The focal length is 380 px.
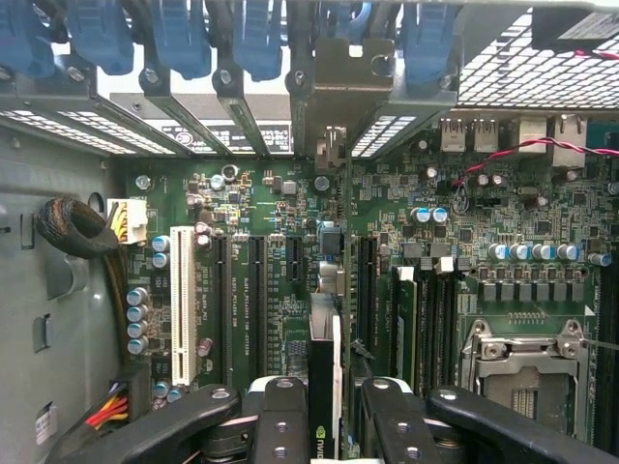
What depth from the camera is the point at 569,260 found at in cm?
22.0

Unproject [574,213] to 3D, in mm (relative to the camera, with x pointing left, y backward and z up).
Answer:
(-154, -219, 14)

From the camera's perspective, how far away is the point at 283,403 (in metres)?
0.10

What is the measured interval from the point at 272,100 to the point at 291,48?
0.02 metres

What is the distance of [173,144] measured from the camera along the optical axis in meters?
0.18

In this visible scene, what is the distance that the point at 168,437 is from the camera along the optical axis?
0.268ft

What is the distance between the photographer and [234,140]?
0.611 feet

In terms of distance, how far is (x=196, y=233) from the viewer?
0.681 ft

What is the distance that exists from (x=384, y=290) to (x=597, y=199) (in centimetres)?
13.5

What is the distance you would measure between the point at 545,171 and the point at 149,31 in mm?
214

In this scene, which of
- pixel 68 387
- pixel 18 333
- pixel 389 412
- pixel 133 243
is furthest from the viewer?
pixel 133 243

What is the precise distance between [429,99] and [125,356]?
203 millimetres

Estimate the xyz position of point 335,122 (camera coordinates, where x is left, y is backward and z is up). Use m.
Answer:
(-0.009, -0.127, 0.038)

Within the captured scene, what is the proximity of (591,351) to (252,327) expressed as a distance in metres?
0.20

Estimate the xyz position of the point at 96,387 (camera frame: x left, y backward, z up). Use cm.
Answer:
(11.0, -19.5, -7.8)

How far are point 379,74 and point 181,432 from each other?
3.86 inches

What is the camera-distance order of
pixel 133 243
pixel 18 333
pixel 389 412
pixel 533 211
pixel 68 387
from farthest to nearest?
1. pixel 533 211
2. pixel 133 243
3. pixel 68 387
4. pixel 18 333
5. pixel 389 412

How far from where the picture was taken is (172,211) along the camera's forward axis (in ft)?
0.70

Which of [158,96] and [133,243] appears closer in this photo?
[158,96]

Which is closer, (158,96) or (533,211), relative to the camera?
(158,96)

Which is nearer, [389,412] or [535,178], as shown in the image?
[389,412]

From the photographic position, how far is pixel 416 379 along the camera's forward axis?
21.9 centimetres

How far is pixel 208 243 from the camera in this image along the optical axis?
0.21 metres
